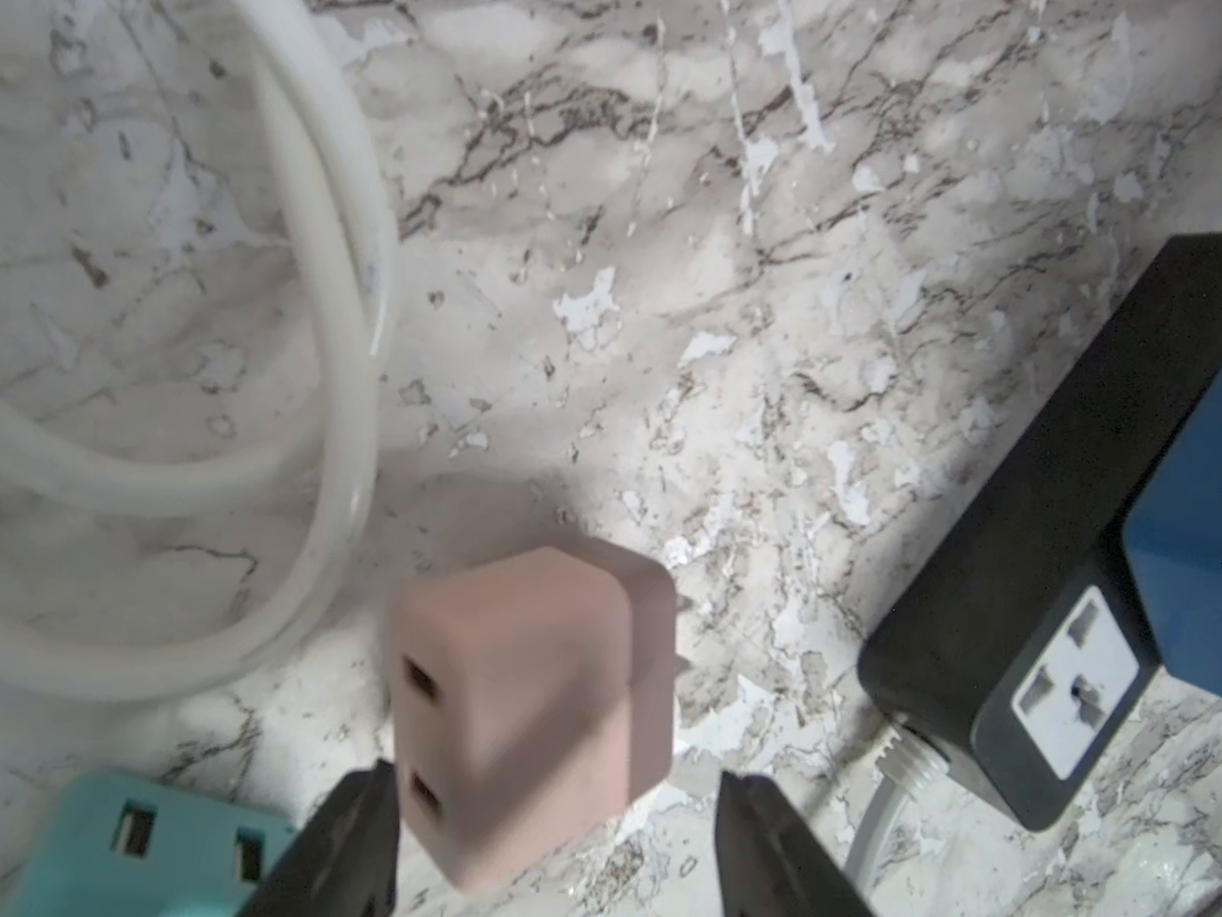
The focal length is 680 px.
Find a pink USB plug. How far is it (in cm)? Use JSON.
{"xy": [534, 647], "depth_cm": 10.0}
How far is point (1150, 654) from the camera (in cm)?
17.1
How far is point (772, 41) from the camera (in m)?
0.141
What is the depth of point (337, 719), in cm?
12.7
